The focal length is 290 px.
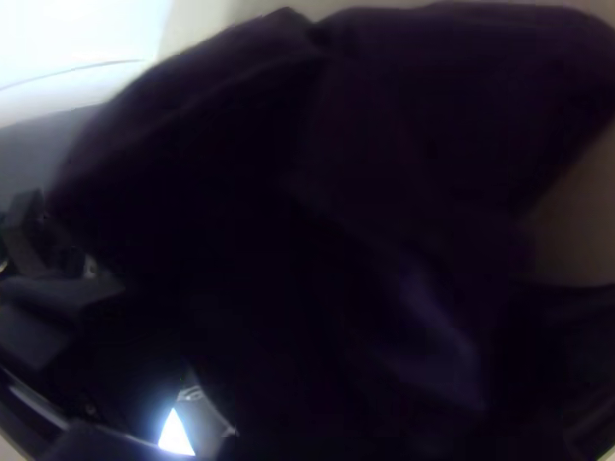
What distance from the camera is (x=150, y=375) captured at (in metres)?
0.052

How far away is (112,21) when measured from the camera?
52.6 cm

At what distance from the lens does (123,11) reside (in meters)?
0.498

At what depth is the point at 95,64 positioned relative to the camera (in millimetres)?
749
